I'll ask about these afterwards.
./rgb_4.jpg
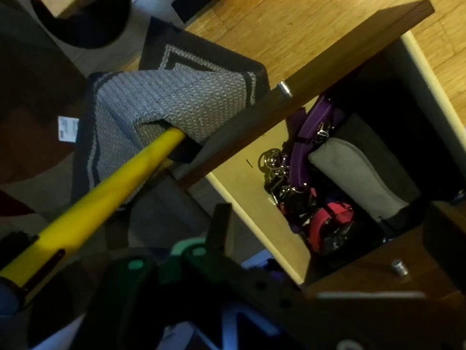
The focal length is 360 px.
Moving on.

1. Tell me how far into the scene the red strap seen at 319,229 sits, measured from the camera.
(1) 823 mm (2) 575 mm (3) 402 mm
2
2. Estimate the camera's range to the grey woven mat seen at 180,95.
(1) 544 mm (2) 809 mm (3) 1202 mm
3
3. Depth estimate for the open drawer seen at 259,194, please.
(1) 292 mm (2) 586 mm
2
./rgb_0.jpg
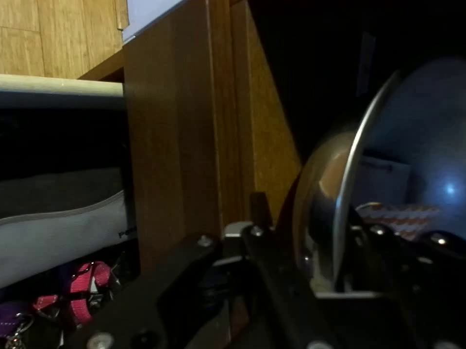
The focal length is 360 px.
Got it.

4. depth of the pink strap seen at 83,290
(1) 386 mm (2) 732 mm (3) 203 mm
1
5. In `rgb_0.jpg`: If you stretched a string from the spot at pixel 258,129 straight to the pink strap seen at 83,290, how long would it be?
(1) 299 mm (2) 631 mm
1
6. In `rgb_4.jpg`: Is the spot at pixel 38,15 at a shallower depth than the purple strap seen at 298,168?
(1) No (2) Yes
1
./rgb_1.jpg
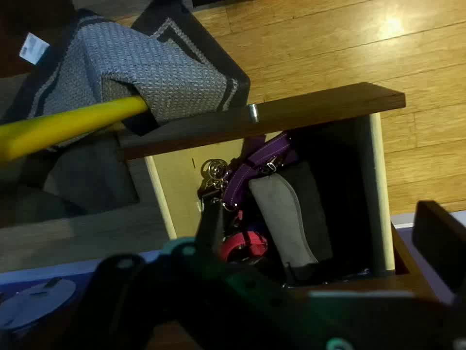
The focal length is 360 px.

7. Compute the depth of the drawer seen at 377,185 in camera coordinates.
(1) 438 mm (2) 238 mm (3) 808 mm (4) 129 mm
1
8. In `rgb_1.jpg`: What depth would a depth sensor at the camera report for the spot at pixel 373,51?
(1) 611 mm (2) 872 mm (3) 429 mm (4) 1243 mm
4
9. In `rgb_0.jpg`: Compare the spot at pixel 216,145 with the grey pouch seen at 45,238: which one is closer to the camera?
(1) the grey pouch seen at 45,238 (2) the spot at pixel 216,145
2
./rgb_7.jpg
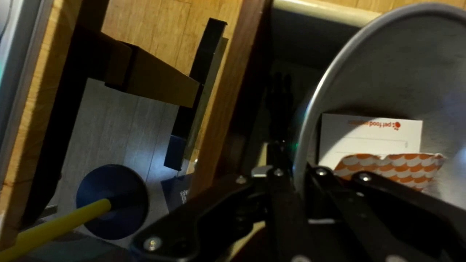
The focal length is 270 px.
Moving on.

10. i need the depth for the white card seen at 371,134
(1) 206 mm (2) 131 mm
1
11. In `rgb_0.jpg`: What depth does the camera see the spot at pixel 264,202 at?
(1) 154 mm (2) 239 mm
1
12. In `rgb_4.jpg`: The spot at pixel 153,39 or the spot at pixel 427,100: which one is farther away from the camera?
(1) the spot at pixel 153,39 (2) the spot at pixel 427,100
1
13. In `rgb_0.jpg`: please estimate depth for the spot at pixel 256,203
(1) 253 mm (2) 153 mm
2
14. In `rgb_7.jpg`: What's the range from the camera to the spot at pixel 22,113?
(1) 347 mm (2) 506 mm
1
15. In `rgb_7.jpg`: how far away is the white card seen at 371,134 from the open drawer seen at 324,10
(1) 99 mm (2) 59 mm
1
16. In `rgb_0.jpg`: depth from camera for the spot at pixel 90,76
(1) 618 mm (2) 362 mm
2
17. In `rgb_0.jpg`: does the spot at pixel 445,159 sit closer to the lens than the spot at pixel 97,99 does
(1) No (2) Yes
2
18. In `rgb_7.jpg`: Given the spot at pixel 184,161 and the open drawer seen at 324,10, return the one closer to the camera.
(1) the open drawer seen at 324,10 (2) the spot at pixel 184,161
1
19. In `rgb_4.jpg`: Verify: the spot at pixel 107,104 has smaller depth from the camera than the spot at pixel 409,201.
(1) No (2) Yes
1
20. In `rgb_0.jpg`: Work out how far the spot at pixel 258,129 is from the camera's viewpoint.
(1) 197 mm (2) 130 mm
1
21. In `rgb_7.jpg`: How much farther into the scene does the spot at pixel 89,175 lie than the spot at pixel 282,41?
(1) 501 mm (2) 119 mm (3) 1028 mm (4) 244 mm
3
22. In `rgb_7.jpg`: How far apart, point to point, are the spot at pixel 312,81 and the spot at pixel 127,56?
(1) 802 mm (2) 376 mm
2
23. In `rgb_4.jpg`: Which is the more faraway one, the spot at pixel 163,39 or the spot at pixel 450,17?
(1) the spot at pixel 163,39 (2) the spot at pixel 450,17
1
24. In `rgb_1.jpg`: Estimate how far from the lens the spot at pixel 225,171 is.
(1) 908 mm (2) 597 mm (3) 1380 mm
2
